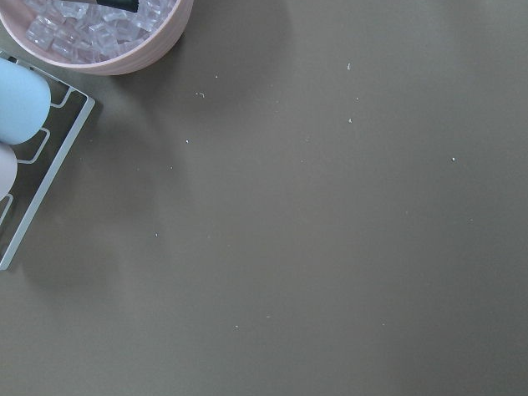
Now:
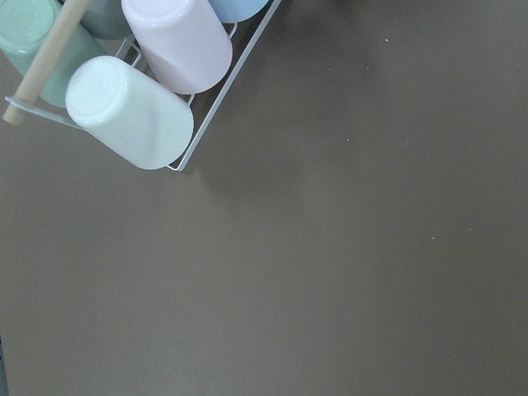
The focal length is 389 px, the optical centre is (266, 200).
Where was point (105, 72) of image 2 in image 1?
out of view
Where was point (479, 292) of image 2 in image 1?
[280, 376]
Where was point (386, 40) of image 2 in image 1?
[186, 141]
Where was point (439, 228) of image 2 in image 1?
[241, 315]
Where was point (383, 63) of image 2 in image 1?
[184, 162]
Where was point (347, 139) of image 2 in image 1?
[155, 234]
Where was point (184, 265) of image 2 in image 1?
[11, 361]
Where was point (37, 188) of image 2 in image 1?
out of view
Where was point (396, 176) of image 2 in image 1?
[200, 267]
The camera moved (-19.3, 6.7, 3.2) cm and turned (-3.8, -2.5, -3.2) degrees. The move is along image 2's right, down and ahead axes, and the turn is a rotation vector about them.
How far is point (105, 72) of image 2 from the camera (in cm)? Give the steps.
Same point in image 1: out of view, so can't triangulate
Depth ≈ 28.5 cm
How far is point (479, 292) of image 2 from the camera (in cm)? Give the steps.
Same point in image 1: (280, 376)
Lens distortion: small
With the camera's turn undone = (280, 376) rotated by (3.8, 2.5, 3.2) degrees = (288, 347)
Shift in x = 288 - 479 = -191 px
Pixels from centre = 288 - 266 = 22 px
Depth = (focal length · move right - pixels from centre · move ahead) / shift = (389 · (-19.3) - 22 · 3.2) / (-191) = (-7507.7 - 70.4) / (-191) = -7578.1 / (-191) = 39.7 cm
